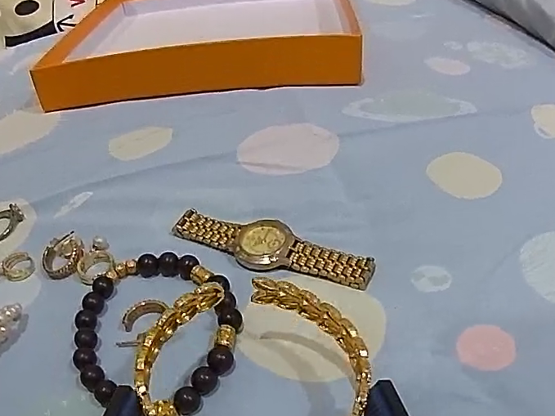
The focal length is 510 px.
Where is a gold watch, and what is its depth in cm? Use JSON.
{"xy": [262, 244], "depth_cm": 18.6}
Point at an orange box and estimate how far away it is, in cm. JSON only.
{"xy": [308, 5], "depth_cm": 39.8}
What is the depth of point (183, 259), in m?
0.184
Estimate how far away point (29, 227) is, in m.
0.218
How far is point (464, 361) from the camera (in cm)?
14.6
